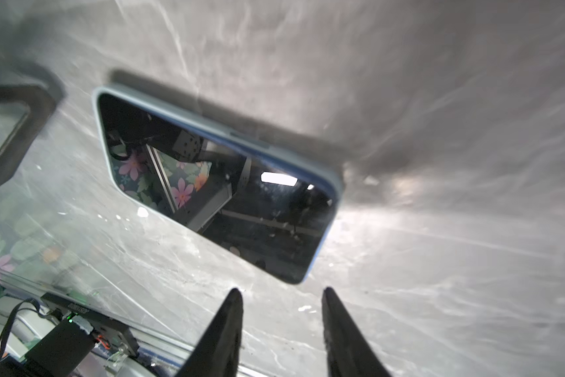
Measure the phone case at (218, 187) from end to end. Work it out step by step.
Physical size ≈ 14.9 cm
Endpoints: (101, 138), (326, 233)
Size in pixels = √((326 − 101)² + (233 − 138)²) = 244 px
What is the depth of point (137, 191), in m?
0.16
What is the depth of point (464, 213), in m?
0.10
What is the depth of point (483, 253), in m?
0.10
